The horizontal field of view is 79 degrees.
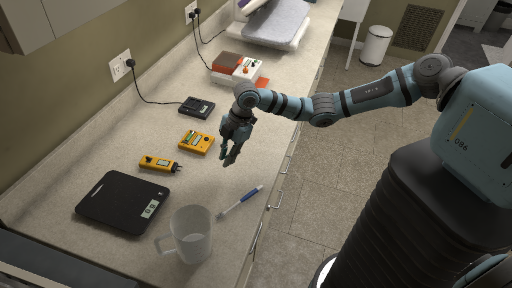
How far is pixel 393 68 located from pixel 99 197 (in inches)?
132.93

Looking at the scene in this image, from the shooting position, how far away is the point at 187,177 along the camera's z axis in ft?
3.308

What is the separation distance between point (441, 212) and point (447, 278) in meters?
0.193

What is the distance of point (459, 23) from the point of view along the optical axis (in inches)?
171.72

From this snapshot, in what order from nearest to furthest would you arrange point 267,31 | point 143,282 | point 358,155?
point 143,282, point 267,31, point 358,155

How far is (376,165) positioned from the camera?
2.371 m

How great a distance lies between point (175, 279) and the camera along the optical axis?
77.6cm

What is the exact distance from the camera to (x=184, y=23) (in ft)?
4.825

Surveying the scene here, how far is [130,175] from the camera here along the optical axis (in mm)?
974

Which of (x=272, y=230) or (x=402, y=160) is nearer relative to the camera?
(x=402, y=160)

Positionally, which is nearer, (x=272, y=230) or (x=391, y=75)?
(x=391, y=75)

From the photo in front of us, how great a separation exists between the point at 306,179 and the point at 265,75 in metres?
0.986

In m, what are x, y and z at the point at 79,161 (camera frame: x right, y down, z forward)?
(-0.575, 0.057, 1.022)

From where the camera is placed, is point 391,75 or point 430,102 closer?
point 391,75

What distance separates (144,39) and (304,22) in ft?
3.201

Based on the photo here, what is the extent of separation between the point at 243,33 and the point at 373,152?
1.487 metres

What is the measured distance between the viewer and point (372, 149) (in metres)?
2.495

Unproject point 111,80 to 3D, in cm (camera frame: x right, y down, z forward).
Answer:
(-50.6, -22.2, 109.7)

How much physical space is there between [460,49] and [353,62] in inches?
62.16

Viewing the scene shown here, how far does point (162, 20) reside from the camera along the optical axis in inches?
50.88

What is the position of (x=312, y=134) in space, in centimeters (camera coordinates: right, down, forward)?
(46.3, -7.8, 257.0)

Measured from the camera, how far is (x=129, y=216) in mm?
871

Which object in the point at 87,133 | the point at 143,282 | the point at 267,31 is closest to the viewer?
the point at 143,282
